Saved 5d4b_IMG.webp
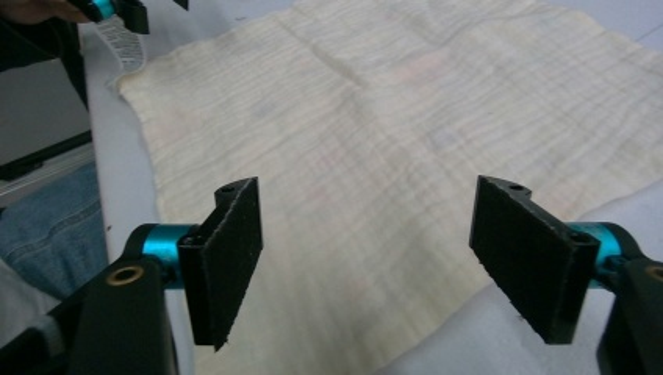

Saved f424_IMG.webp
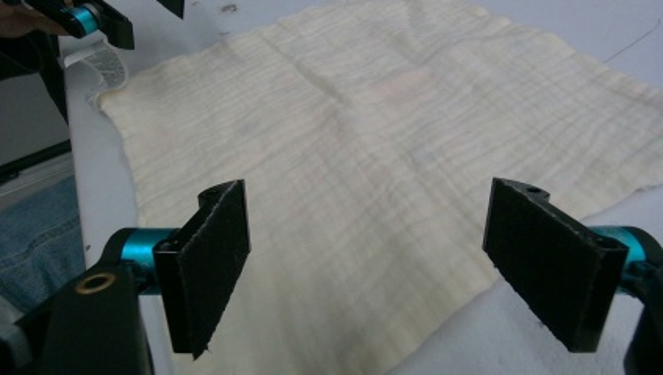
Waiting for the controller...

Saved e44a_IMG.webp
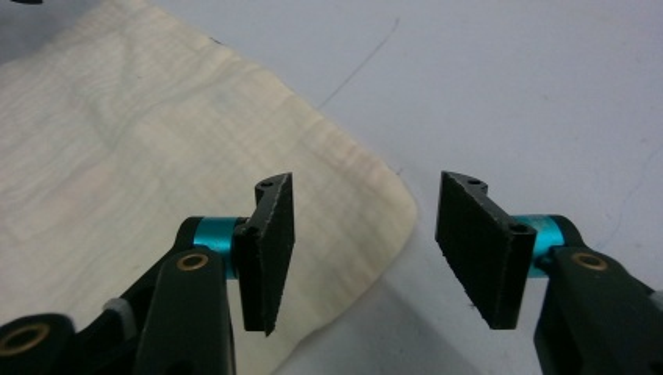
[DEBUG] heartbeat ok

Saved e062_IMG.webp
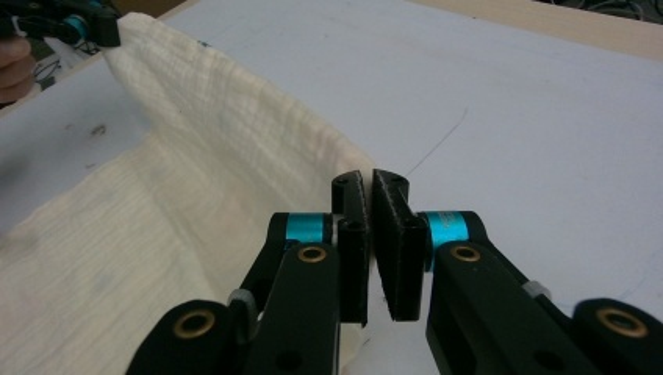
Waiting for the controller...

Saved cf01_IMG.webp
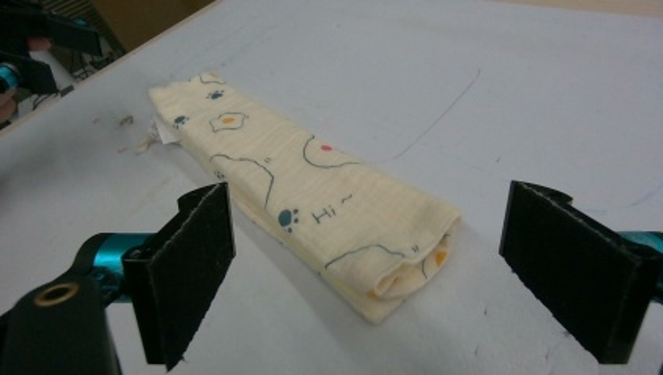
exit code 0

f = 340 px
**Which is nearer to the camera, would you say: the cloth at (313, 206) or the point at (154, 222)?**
The cloth at (313, 206)

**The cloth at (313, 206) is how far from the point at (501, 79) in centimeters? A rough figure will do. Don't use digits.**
Eighteen centimetres

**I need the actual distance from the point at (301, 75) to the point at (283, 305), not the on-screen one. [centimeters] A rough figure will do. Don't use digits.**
Twenty-four centimetres

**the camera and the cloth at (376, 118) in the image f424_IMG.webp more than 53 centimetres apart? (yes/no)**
No

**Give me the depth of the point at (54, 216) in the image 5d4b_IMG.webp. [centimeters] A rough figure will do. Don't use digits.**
Thirty-one centimetres

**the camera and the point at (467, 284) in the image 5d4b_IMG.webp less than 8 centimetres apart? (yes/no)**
No

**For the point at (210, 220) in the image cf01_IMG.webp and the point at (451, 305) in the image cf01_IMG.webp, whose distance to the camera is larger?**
The point at (451, 305) in the image cf01_IMG.webp

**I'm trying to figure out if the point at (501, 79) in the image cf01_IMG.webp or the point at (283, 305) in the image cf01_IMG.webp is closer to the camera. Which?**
The point at (283, 305) in the image cf01_IMG.webp

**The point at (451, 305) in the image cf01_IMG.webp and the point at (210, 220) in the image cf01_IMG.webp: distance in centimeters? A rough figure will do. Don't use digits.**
Thirteen centimetres

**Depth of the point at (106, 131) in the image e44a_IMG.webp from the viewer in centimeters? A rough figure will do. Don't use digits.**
Nineteen centimetres

